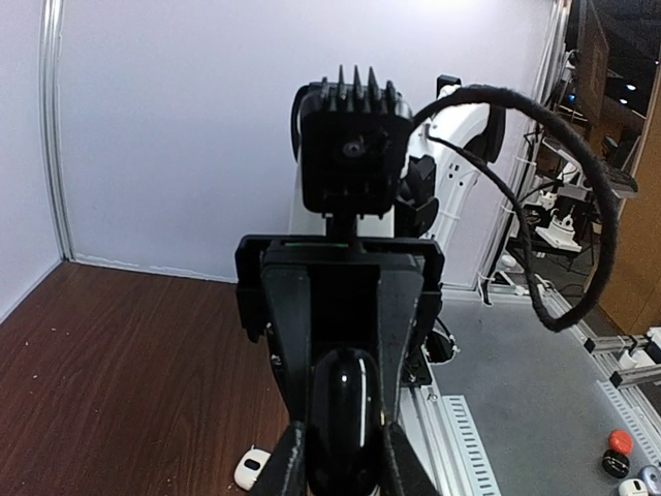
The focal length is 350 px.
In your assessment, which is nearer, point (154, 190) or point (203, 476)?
point (203, 476)

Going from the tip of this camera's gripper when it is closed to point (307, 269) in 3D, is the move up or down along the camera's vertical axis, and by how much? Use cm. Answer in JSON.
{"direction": "up", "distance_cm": 4.8}

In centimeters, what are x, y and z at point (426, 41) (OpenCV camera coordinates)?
(15.9, -39.8, 54.3)

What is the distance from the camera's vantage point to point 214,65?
0.545 metres

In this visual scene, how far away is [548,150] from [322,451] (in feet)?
2.411

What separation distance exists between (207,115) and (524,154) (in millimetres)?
641

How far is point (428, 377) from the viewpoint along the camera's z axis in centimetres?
52.0

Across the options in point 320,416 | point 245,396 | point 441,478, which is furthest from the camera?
point 245,396

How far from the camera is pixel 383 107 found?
9.8 cm

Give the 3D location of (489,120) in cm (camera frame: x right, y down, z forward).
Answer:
(19.1, -17.6, 39.2)

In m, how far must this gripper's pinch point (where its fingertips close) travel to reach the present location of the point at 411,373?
0.461

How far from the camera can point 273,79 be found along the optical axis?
56.7cm

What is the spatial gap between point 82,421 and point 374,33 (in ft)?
2.506

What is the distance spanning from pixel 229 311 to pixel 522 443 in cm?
53.6

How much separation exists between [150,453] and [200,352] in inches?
7.47

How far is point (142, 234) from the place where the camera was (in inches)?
27.19

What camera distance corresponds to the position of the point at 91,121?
0.564m

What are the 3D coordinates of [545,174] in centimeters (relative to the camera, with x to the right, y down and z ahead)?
(45.7, -18.7, 66.3)

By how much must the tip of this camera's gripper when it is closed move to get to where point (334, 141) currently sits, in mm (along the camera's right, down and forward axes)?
(-3, -90, 13)

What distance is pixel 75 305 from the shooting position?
526 mm

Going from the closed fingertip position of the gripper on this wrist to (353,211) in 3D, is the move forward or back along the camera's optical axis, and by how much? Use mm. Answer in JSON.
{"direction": "forward", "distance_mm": 41}

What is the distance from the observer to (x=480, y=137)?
1.366ft

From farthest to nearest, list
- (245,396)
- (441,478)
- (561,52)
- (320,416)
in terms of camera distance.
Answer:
(561,52) → (245,396) → (441,478) → (320,416)

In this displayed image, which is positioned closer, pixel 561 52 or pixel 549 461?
pixel 549 461

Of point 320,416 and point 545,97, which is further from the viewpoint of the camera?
point 545,97

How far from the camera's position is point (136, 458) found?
32.3 centimetres

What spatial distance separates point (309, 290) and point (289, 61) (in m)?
0.559
